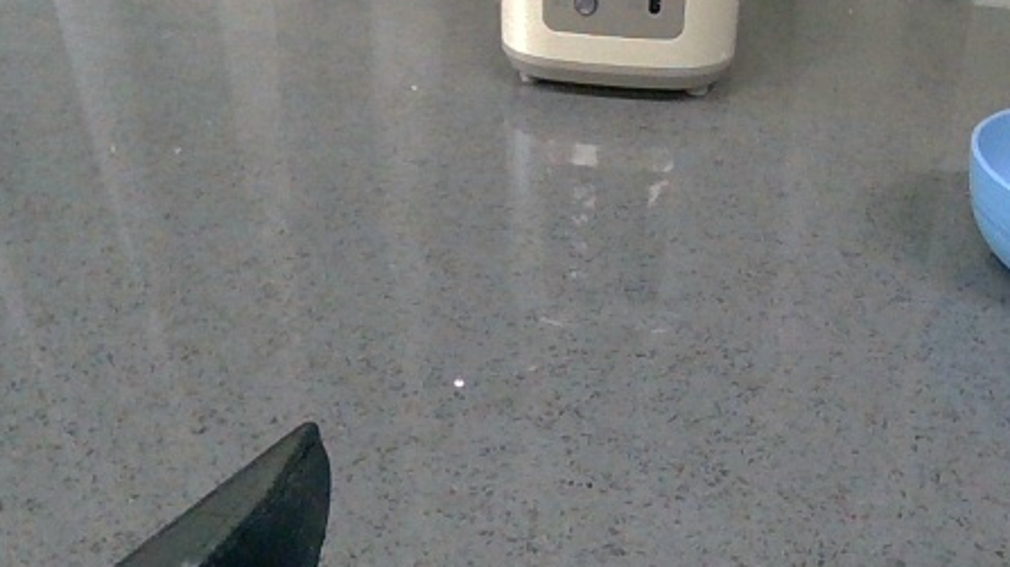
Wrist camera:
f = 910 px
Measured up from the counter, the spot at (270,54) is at 0.0 inches.
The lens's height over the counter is 8.7 inches.
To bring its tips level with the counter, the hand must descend 5.8 inches.
